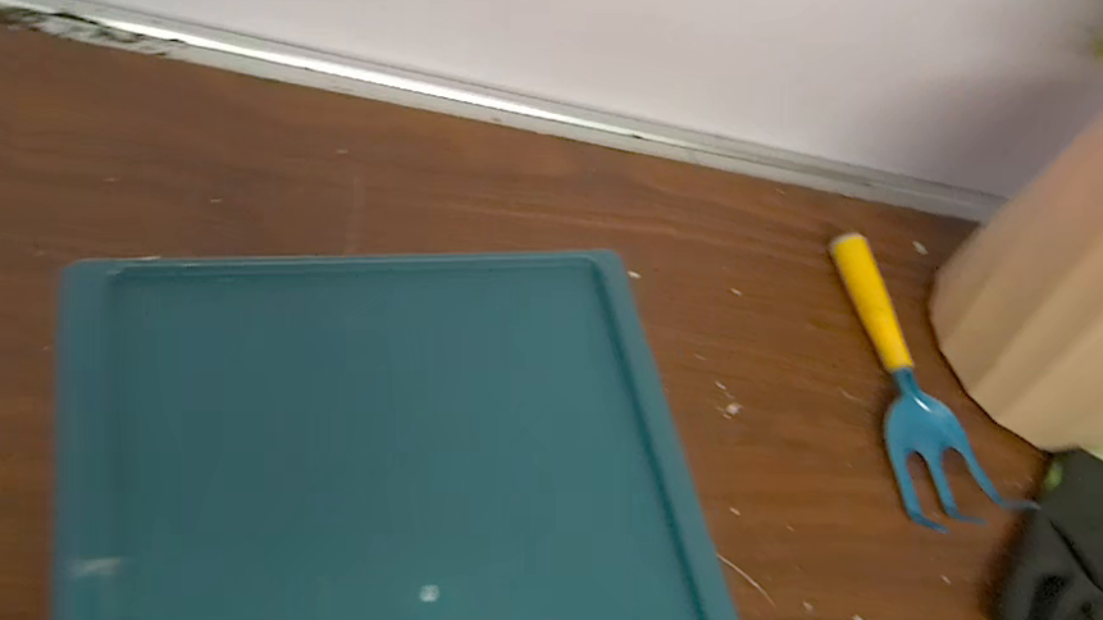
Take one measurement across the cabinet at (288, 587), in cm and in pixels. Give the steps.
Real span ≈ 18.6 cm
Endpoints: (51, 587), (727, 587)
Span in pixels = 727 − 51 = 676 px
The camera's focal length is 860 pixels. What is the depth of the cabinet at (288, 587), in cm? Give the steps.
Depth = focal length × real span / span in pixels = 860 × 18.6 / 676 = 23.7 cm
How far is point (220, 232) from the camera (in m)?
0.526
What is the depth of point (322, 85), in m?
0.607
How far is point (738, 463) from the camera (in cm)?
54.8
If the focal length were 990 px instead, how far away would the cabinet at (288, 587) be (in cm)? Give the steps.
Depth = focal length × real span / span in pixels = 990 × 18.6 / 676 = 27.2 cm
